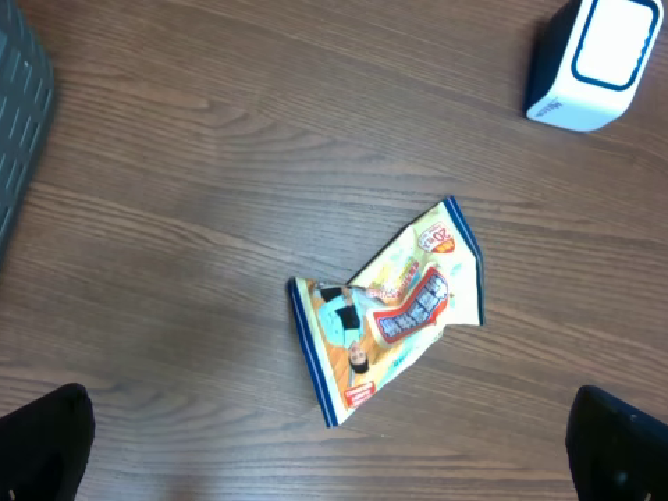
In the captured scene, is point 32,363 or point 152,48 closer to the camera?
point 32,363

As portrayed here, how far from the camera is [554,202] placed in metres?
0.512

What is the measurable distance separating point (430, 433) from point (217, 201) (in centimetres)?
32.4

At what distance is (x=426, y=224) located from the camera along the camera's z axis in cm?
46.4

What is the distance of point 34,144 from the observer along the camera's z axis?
386 mm

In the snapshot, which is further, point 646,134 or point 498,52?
point 646,134

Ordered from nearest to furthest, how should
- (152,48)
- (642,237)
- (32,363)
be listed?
1. (32,363)
2. (152,48)
3. (642,237)

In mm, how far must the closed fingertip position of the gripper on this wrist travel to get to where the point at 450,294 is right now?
347

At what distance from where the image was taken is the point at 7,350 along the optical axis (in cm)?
40.0

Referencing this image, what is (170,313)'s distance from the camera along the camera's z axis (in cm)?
42.8

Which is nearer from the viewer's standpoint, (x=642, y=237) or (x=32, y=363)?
(x=32, y=363)

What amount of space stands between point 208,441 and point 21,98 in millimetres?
337

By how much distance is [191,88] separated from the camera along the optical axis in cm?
43.9

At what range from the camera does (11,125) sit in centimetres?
33.9

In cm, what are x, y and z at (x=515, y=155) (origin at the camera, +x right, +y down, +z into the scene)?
(20.1, -10.6, 50.4)

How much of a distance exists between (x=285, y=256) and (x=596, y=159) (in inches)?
14.74

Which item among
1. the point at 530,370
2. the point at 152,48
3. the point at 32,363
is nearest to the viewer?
the point at 32,363

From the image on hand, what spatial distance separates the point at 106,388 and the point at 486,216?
0.421 meters

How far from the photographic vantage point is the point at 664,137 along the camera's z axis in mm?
543

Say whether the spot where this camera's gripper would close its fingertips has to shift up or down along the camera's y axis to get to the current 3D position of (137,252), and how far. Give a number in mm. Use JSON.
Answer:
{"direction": "up", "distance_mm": 32}

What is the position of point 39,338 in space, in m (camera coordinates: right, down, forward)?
(-0.270, 0.081, 0.405)

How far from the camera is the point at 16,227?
405 mm

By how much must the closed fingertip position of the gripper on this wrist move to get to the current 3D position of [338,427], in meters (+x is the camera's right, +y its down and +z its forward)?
(0.008, 0.146, 0.361)

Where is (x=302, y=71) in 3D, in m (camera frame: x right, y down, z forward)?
(-0.032, -0.183, 0.461)

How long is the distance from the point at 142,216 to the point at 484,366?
0.384 m

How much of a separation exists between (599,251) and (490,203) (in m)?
0.144

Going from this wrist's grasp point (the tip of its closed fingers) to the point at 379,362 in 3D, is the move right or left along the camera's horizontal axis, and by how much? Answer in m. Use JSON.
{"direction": "right", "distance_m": 0.042}
